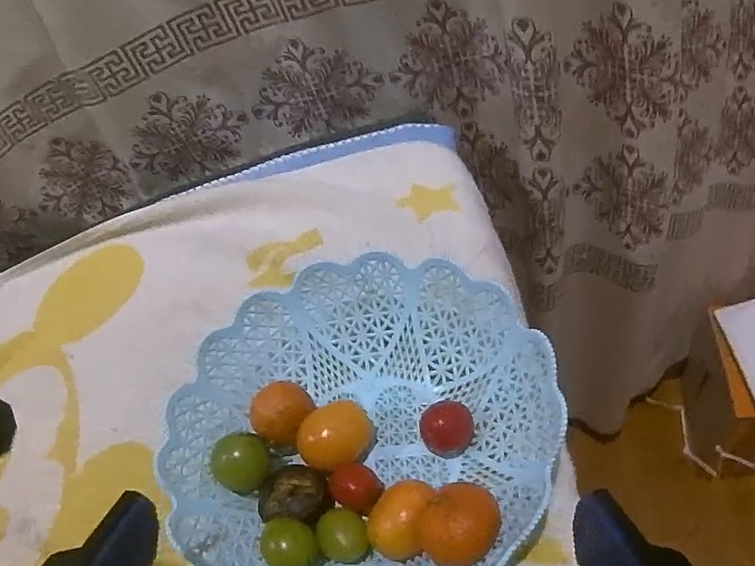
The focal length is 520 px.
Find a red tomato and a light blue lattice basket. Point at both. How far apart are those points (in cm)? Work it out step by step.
Red tomato: pixel (449, 425), depth: about 27.1 cm
Light blue lattice basket: pixel (392, 337), depth: about 32.4 cm
Difference across the image: about 5.5 cm
Depth difference = 32.4 - 27.1 = 5.3 cm
Total distance = sqrt(difference across the image^2 + depth difference^2) = sqrt(5.5^2 + 5.3^2) = 7.6 cm
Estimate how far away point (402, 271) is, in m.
0.310
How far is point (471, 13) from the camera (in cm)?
44.4
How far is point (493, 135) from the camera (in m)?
0.561
